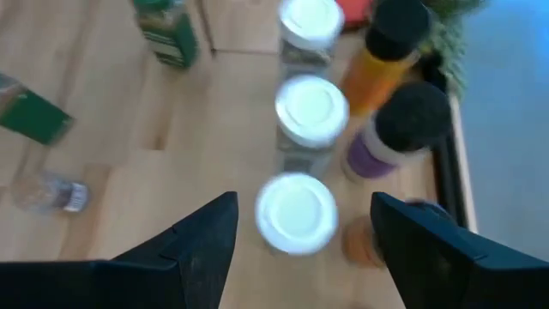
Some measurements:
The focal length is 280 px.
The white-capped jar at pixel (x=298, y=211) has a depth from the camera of 5 inches.
